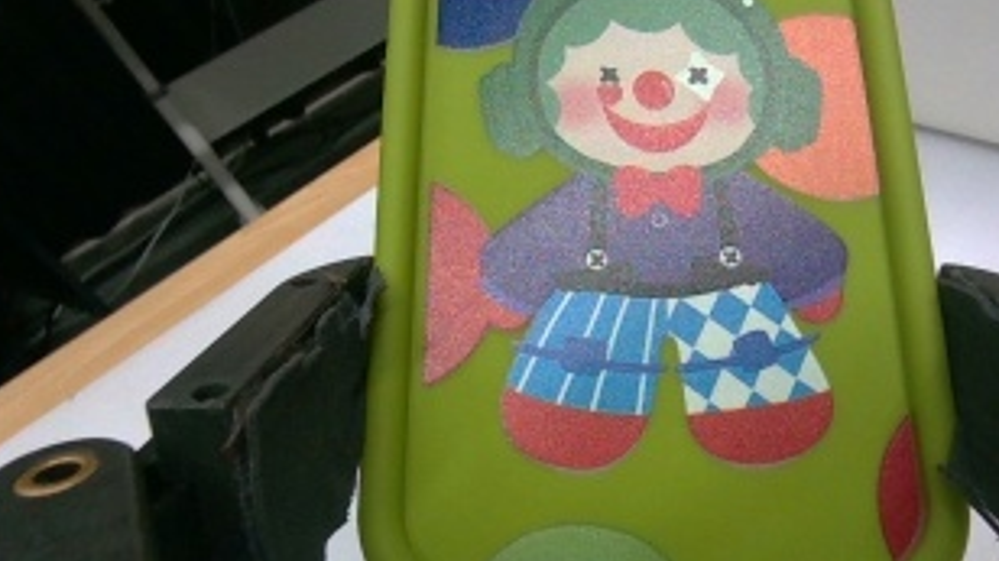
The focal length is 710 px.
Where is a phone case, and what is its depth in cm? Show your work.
Location: (660, 413)
Opposite edges: (377, 264), (929, 264)
Size in the image = 929 - 377 = 552 px
Physical size ~ 6.8 cm
Distance = focal length * physical size / size in the image = 710 * 6.8 / 552 = 8.7 cm
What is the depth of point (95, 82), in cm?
171.0
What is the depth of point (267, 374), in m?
0.066
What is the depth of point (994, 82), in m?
0.272
